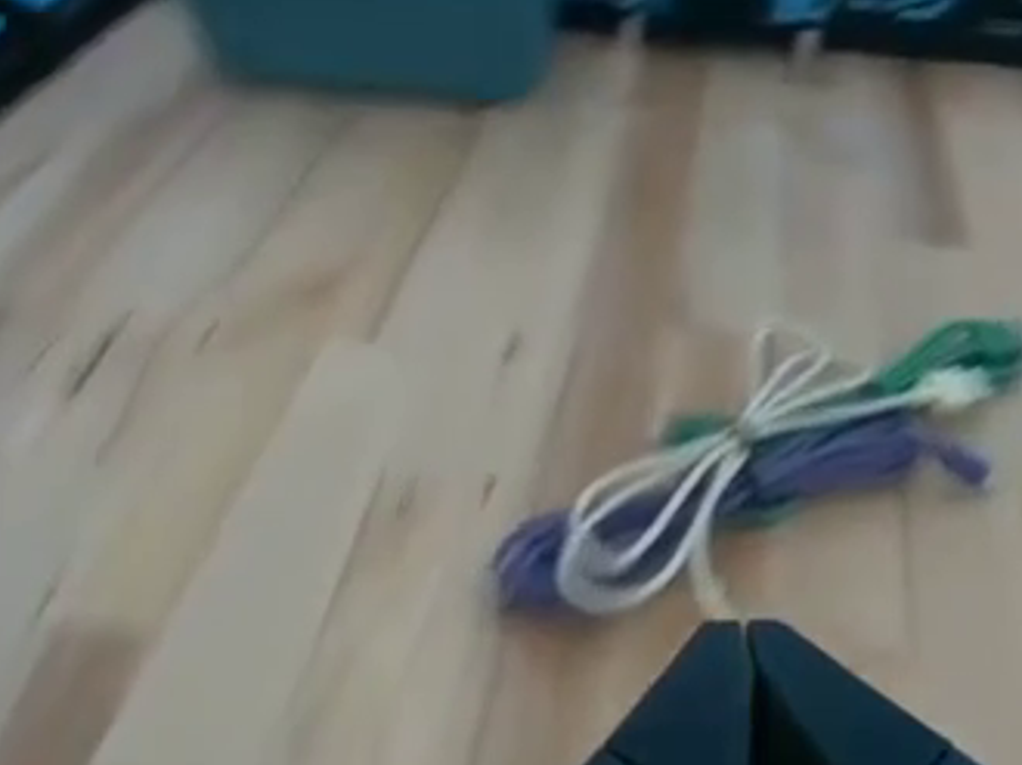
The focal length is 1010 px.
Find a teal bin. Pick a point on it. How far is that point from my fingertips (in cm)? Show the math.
Where the fingertips would meet: pixel (750, 674), depth: about 11.0 cm
Teal bin: pixel (345, 10), depth: about 51.7 cm
Ahead = object depth - fingertip depth = 51.7 - 11.0 = 40.7 cm
Right of the fingertips: about -17.2 cm
Down from the fingertips: about -27.2 cm
Straight-line distance = sqrt(ahead^2 + right^2 + down^2) = sqrt(40.7^2 + (-17.2)^2 + (-27.2)^2) = 51.9 cm
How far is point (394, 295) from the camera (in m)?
0.42
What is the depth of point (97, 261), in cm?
43.3
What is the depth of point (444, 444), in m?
0.36
